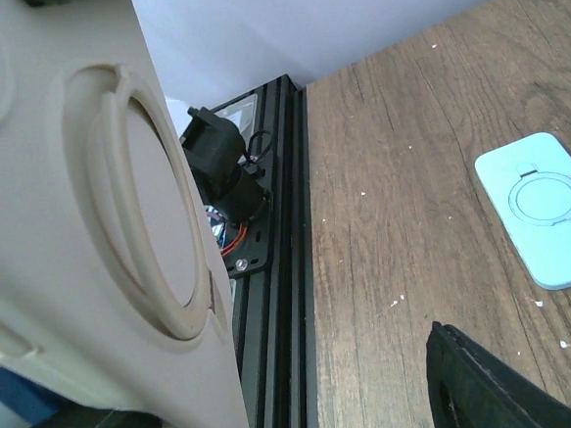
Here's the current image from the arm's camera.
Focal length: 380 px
> Where along the depth axis is the phone at (566, 233), counting from the camera, in centimeters?
30.4 centimetres
> lateral delta fingertips to the phone at (566, 233)
Answer in centimeters.
right by 20.0 centimetres
